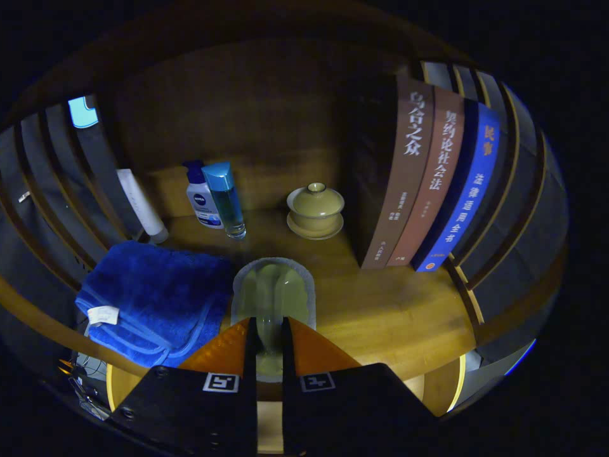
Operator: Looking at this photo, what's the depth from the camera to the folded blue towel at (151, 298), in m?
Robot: 0.159 m.
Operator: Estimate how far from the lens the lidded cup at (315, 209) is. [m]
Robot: 0.273 m.
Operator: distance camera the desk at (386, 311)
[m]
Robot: 0.218 m.
